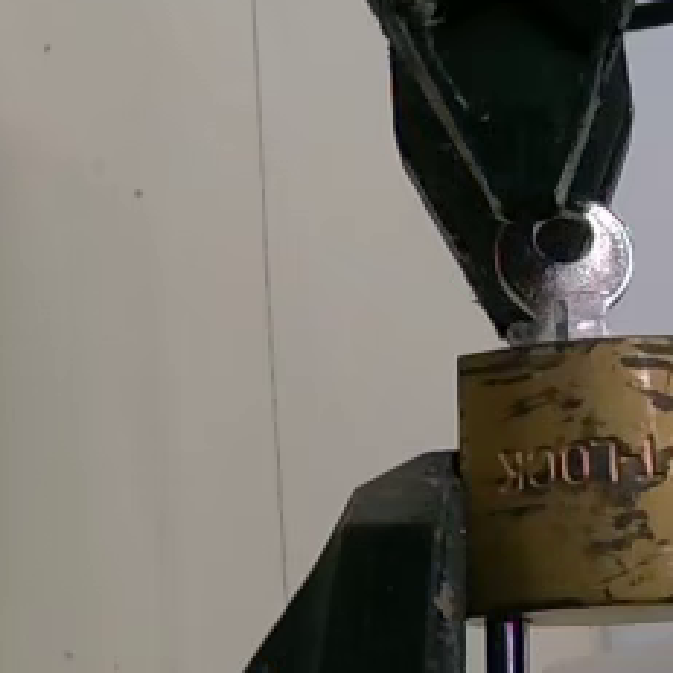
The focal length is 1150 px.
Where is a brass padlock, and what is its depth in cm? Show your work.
Pixel: (598, 467)
Edge pixels: (593, 340), (606, 608)
Size in pixels = √((606 − 593)² + (608 − 340)²) = 268 px
Actual size ≈ 2.2 cm
Depth = focal length × actual size ÷ size in pixels = 1150 × 2.2 ÷ 268 = 9.4 cm
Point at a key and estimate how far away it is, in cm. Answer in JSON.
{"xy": [569, 269], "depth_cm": 10.7}
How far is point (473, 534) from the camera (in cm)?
9.7
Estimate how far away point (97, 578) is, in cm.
24.3
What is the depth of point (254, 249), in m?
0.356
